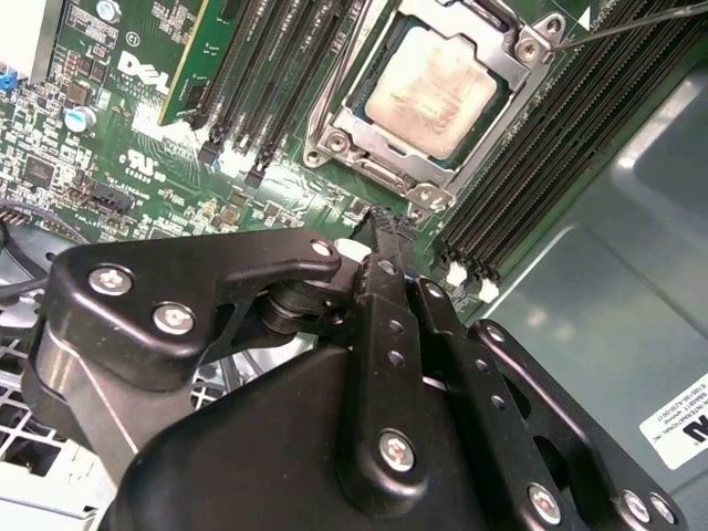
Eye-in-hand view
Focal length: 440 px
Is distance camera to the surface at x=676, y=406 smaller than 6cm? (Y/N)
N.
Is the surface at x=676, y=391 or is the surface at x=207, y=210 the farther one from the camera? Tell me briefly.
The surface at x=207, y=210 is deeper.
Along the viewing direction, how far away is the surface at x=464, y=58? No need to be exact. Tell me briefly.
17cm.
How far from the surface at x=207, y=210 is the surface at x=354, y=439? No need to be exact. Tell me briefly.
My estimate is 17cm.
